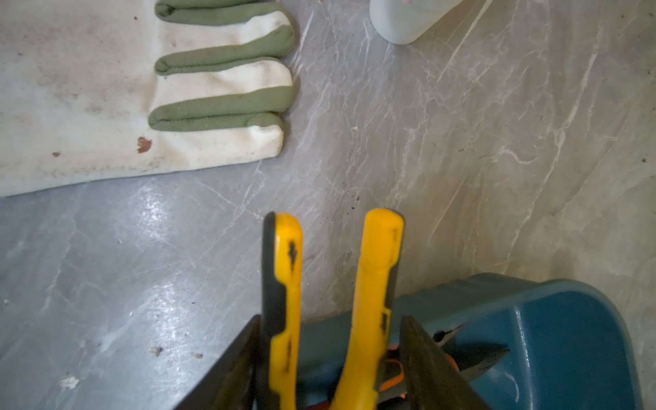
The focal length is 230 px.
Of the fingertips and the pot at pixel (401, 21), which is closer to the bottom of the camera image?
the fingertips

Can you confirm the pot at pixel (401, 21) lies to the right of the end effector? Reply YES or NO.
YES

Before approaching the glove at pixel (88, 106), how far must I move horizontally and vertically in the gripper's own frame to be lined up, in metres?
0.148 left, then 0.072 up

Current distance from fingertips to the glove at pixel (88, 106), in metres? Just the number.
0.186

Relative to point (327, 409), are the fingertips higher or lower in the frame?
higher

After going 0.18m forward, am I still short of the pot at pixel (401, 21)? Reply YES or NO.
NO

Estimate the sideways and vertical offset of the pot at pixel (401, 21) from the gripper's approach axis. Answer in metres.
0.050 right, then 0.119 up

